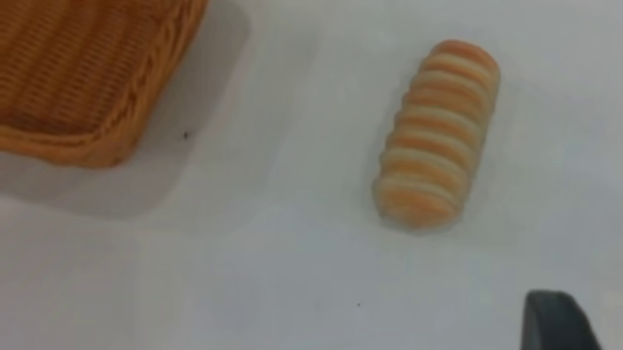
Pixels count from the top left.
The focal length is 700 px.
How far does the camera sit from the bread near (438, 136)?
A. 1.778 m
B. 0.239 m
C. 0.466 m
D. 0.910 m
C. 0.466 m
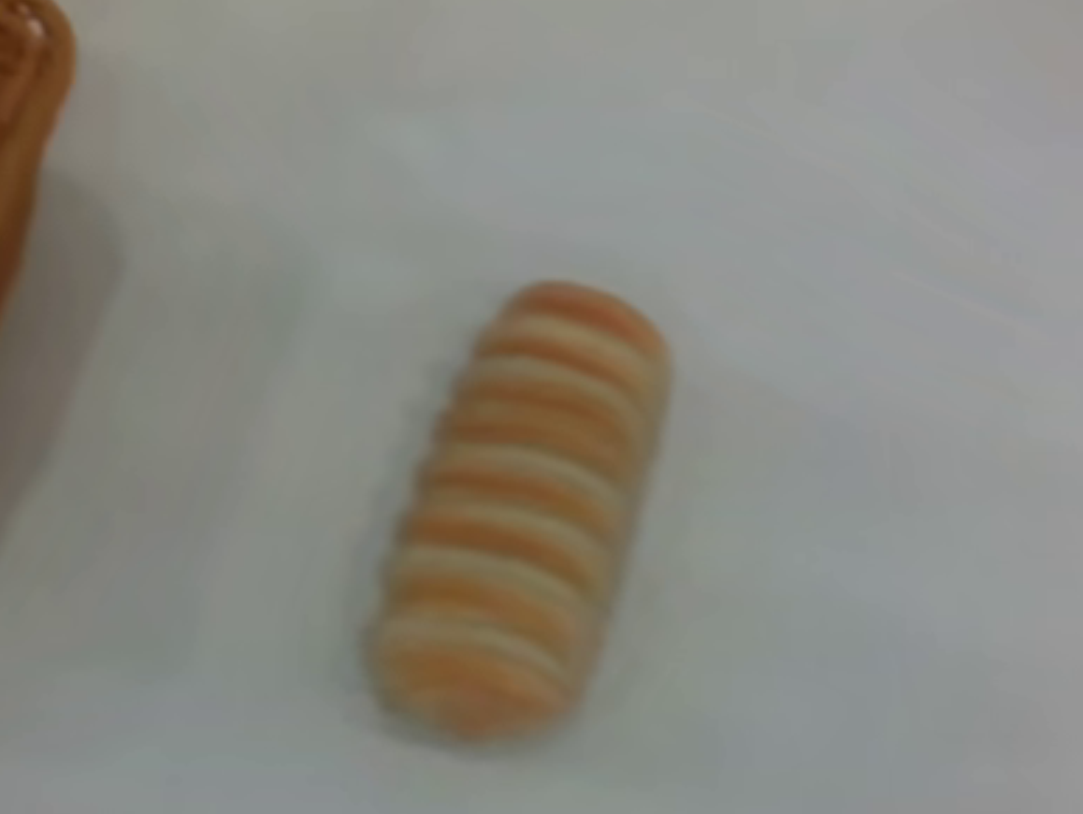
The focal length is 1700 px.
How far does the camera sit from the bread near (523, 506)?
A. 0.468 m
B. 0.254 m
A. 0.468 m
